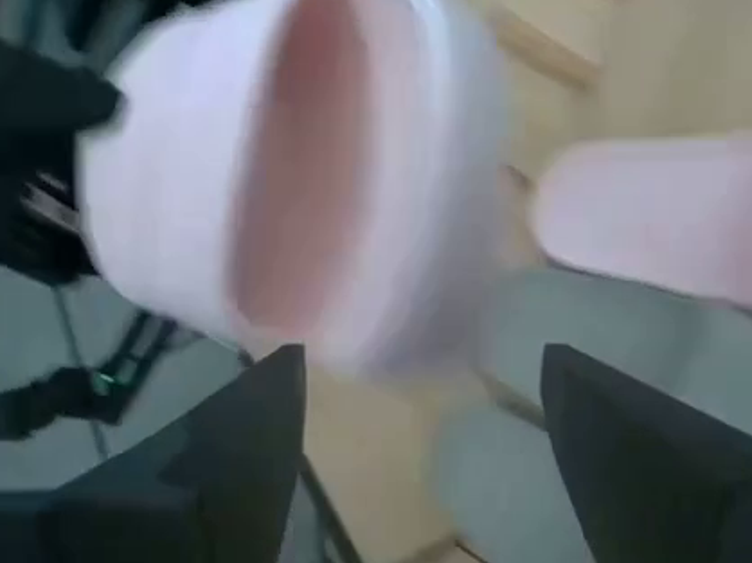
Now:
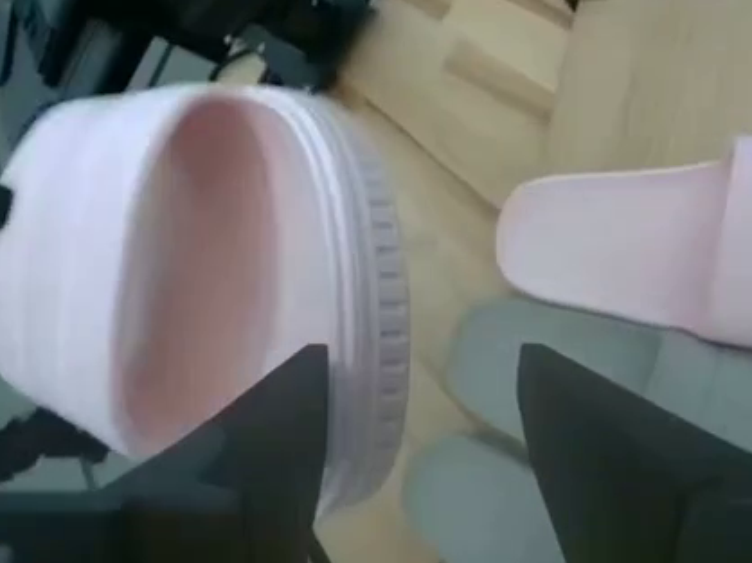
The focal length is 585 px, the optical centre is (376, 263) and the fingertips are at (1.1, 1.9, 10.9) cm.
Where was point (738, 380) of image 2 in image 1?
out of view
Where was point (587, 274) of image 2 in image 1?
[624, 244]
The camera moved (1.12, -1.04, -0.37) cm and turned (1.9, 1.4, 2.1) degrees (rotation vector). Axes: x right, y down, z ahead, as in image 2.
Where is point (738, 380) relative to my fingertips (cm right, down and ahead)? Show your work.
Match in image 1: out of view, so can't triangulate
Depth ≈ 25.7 cm
Right of the camera ≈ 16.1 cm
Down from the camera ≈ 5.2 cm
From the fingertips = (right, down, depth) - fingertips = (16.1, 5.2, 25.7) - (1.1, 1.9, 10.9) = (15.0, 3.3, 14.8) cm
Between the fingers? no
